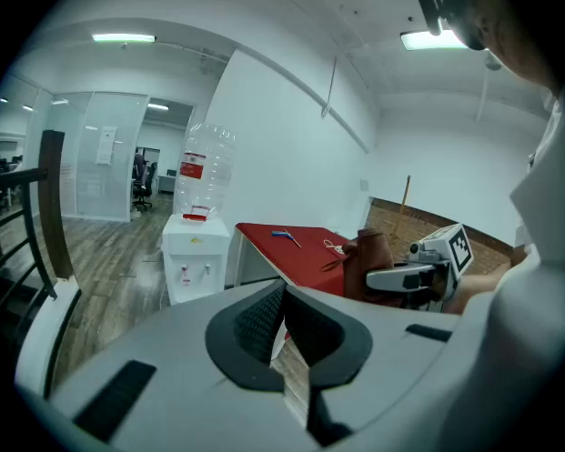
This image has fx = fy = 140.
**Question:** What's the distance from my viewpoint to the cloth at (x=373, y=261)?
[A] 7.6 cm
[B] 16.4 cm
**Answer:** [B] 16.4 cm

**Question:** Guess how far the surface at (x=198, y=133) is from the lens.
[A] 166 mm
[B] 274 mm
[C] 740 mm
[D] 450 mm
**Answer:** [D] 450 mm

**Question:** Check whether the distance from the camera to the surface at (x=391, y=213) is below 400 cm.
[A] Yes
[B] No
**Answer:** [A] Yes

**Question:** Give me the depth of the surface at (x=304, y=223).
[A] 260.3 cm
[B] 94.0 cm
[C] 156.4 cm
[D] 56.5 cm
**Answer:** [C] 156.4 cm

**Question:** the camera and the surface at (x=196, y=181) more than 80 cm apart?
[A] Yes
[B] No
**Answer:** [B] No

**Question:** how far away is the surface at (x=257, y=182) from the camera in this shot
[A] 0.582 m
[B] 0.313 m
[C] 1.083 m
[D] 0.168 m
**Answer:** [C] 1.083 m

